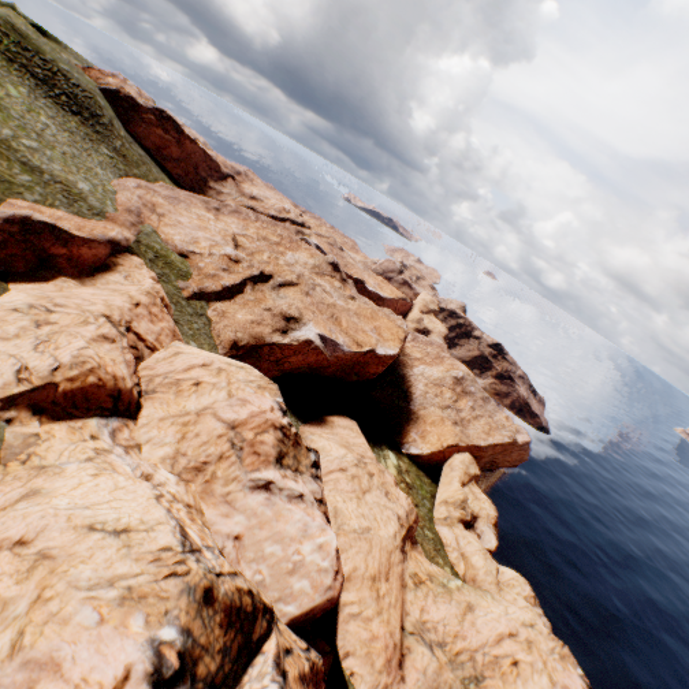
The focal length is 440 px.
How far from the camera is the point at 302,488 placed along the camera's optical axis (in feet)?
78.6

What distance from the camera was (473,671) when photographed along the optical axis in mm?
25843

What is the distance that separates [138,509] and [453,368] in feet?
208

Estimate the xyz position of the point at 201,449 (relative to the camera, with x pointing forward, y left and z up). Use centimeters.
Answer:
(2304, 764, -560)

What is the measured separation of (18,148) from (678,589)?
9965cm

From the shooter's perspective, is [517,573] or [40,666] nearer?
[40,666]

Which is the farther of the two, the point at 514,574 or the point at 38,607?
the point at 514,574

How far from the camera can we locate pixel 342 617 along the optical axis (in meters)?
24.3

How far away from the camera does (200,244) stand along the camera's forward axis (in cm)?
4813

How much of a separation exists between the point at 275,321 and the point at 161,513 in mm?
28589

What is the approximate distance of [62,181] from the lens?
122ft

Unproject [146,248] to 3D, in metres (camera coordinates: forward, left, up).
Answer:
(39.87, 18.24, 8.84)

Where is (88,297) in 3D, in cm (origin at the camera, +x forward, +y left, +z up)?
(2661, 1588, 289)

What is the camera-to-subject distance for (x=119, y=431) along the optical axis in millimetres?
21221

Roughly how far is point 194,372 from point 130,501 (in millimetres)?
12489

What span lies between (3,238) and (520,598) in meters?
50.0

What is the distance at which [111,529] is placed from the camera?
12908mm

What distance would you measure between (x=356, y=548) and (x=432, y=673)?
308 inches

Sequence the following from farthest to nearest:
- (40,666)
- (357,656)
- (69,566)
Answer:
(357,656) > (69,566) > (40,666)

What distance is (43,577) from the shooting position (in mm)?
11115

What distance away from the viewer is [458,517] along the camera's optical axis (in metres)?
45.7

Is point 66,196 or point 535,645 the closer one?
point 535,645

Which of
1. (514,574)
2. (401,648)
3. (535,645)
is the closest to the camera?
(401,648)
